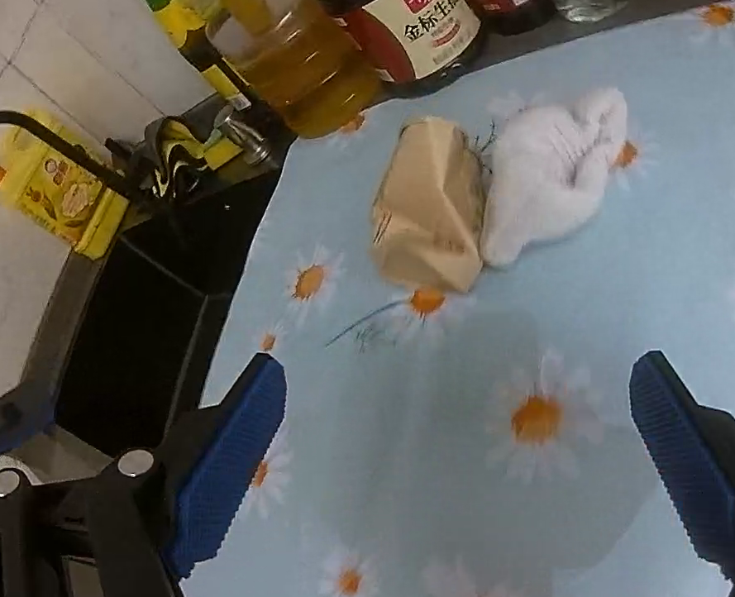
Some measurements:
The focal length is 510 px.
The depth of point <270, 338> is 358 mm.
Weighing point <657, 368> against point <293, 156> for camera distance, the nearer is point <657, 368>.
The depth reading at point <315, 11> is 361 mm.
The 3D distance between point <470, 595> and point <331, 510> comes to 93 mm.
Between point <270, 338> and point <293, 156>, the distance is 187 mm.
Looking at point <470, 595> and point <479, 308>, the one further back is point <479, 308>.
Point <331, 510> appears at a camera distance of 262 mm.
